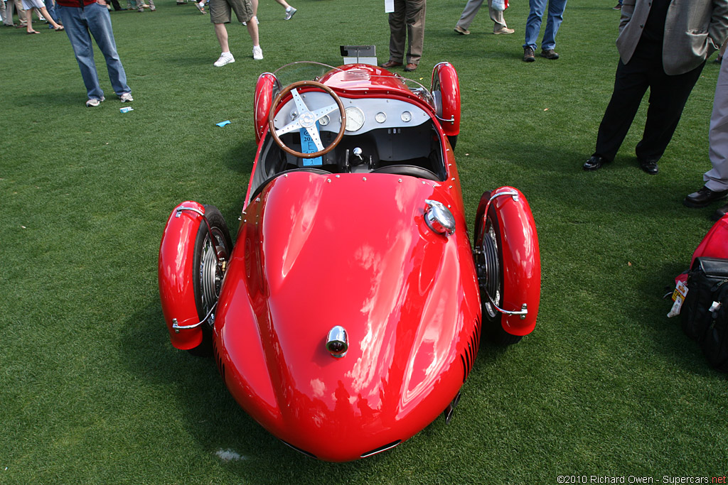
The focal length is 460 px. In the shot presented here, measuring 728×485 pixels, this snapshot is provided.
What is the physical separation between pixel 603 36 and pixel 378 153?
7357 millimetres

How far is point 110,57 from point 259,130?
375 cm

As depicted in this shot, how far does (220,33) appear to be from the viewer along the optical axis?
308 inches

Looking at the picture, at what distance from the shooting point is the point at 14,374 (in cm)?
260

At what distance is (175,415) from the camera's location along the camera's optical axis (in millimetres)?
2330

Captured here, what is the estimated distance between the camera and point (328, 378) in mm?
1752

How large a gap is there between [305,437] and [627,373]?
69.9 inches

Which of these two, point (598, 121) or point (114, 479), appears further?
point (598, 121)

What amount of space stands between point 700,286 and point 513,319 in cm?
112

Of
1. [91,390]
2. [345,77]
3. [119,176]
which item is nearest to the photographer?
[91,390]

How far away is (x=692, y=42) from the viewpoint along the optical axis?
11.6 feet

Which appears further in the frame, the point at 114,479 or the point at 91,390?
the point at 91,390

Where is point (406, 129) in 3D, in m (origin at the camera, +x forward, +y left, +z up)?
(3.63, -0.34, 0.90)

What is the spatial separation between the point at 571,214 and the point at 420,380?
257 centimetres

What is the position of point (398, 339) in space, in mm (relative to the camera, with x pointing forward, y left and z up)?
(1896, -143, -400)

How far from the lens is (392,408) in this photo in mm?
1757

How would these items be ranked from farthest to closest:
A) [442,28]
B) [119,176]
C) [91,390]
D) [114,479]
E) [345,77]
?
[442,28]
[119,176]
[345,77]
[91,390]
[114,479]

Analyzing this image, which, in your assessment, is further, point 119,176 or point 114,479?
point 119,176

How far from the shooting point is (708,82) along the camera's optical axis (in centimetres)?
623

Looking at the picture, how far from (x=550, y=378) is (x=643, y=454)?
1.69 feet

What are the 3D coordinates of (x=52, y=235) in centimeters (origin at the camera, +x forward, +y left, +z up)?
(383, 260, 6)

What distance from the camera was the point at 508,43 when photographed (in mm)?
8461

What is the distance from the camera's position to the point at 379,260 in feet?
6.75
